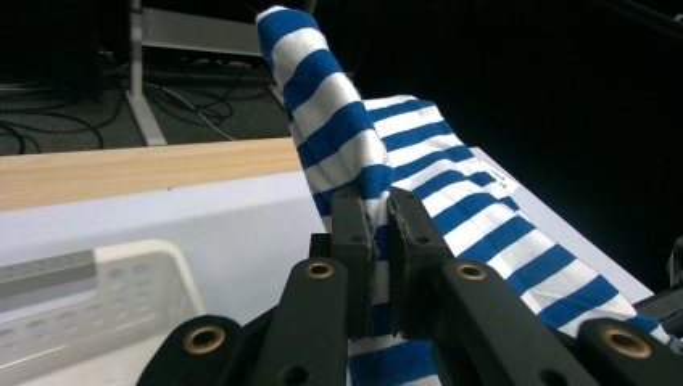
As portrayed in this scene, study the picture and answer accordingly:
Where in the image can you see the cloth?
(387,161)

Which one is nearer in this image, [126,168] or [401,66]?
[126,168]

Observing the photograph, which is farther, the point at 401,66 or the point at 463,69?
the point at 401,66

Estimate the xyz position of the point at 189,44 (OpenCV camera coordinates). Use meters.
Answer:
(-0.683, -0.669, 1.556)

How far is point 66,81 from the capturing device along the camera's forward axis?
1.244 meters

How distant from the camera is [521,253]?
16.0 centimetres

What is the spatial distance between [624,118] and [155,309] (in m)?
1.225

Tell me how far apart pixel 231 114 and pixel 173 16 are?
47.9 centimetres

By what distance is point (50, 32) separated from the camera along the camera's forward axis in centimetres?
114.1

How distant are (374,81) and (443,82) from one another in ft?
1.167

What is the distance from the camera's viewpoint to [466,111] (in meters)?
1.429

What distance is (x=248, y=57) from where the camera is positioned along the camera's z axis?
2.073 m

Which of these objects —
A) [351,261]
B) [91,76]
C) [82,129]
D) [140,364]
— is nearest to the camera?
[351,261]

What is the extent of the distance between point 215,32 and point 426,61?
3.176 ft

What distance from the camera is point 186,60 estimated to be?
1914 millimetres

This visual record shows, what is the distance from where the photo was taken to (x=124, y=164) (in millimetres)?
391

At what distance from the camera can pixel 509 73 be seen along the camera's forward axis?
1268mm

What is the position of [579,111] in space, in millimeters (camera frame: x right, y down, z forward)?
(736, -253, 1076)
